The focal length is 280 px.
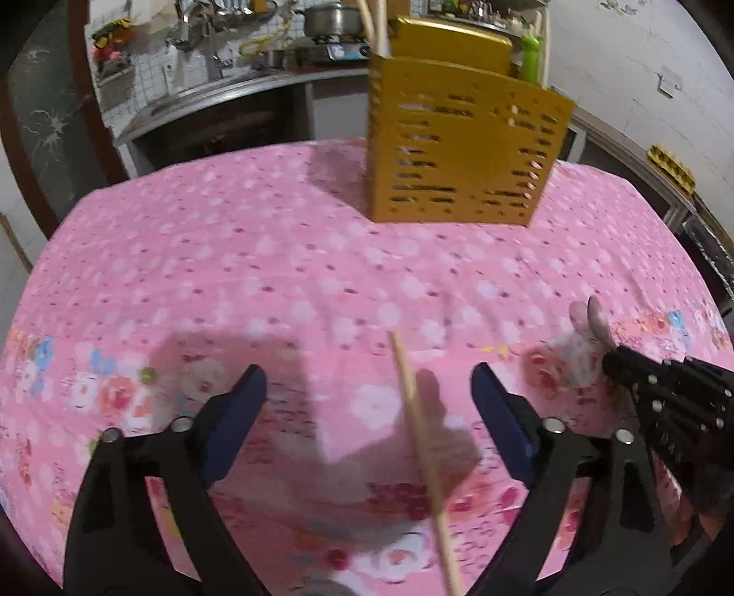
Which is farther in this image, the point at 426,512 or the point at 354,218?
the point at 354,218

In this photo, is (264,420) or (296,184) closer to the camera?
(264,420)

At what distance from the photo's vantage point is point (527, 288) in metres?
0.183

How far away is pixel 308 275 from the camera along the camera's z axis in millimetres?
183

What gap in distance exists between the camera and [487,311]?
0.559 ft

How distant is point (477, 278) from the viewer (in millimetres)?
187

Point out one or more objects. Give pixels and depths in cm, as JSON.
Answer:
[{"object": "lone chopstick", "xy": [422, 449], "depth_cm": 12.0}]

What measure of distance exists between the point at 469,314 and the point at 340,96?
3.195 feet

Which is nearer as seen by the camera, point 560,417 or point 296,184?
point 560,417

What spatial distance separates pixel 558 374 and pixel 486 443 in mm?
68

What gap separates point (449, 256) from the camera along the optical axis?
199 millimetres

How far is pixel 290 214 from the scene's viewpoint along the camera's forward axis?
0.222 metres

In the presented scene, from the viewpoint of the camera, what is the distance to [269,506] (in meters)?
0.099

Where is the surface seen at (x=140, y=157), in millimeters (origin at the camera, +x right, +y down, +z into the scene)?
(-663, -394, 557)

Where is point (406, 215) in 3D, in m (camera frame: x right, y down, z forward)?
(0.031, -0.061, 0.218)

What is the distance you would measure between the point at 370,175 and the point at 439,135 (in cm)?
6.8

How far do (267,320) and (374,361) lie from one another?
2.66 inches

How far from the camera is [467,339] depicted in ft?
0.519
